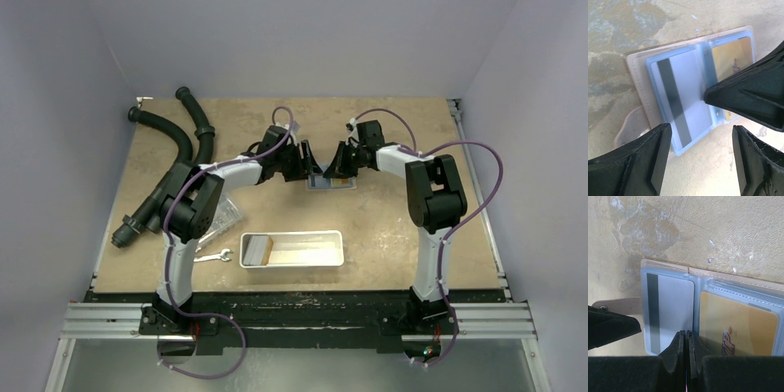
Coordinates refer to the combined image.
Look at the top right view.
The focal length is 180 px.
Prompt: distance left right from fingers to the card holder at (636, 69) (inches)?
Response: 2.1 inches to the left

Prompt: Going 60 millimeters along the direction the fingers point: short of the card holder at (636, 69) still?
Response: no

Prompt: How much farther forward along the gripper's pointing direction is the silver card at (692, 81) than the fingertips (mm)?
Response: 48 millimeters

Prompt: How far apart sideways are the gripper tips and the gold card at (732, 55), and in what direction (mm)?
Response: 32 millimeters to the right

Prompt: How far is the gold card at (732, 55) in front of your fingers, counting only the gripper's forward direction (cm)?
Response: 8.2 centimeters

